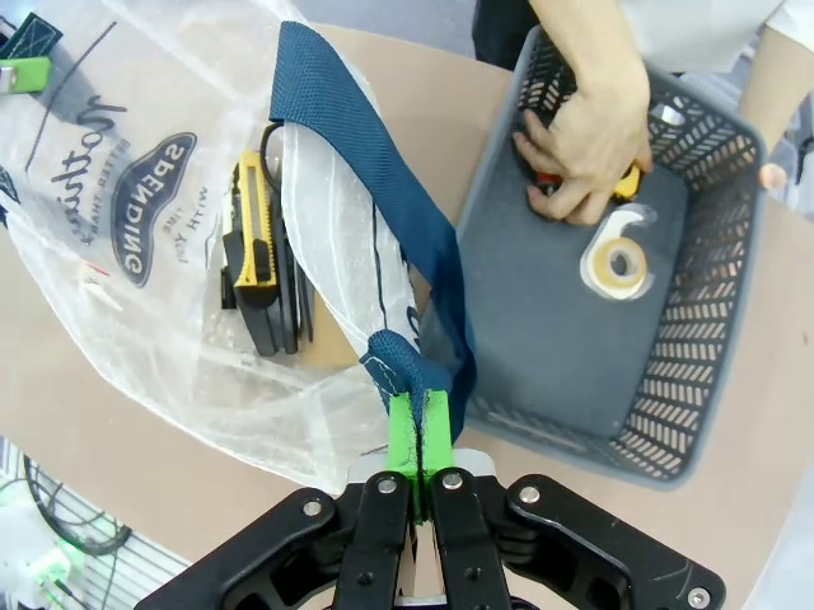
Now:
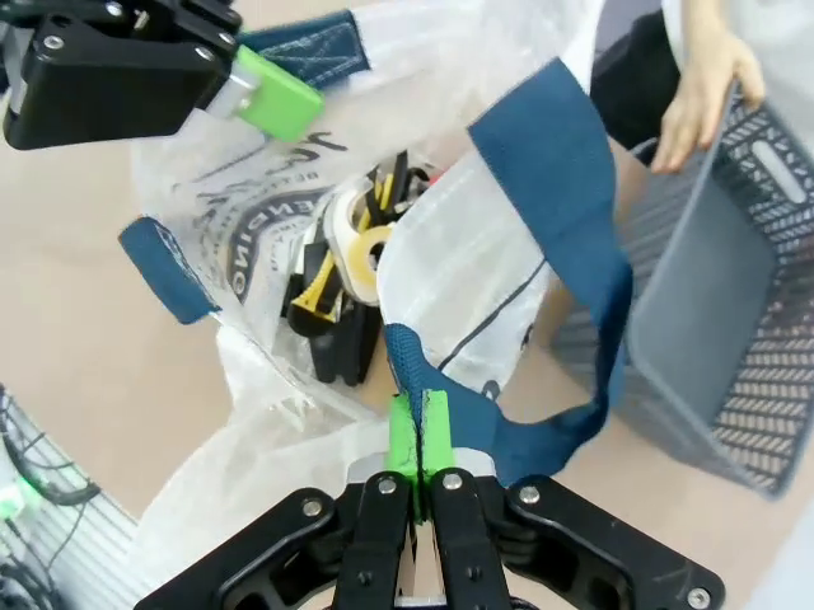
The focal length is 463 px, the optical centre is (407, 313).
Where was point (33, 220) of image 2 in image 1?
[11, 299]
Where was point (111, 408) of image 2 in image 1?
[104, 440]
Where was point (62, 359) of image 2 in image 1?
[58, 409]
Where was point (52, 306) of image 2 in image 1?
[41, 366]
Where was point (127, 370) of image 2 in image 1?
[109, 402]
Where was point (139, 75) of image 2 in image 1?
moved
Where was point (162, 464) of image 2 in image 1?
[155, 479]
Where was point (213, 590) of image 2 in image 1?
on the gripper
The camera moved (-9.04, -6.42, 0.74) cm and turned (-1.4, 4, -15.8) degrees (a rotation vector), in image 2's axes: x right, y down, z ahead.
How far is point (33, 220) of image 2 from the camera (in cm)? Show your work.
Same point in image 1: (11, 299)
Lens distortion: too large to triangulate
Depth by eye ~ 38.5 cm
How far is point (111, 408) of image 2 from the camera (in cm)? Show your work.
Same point in image 1: (104, 440)
Lens distortion: too large to triangulate
Depth by eye ~ 38.5 cm
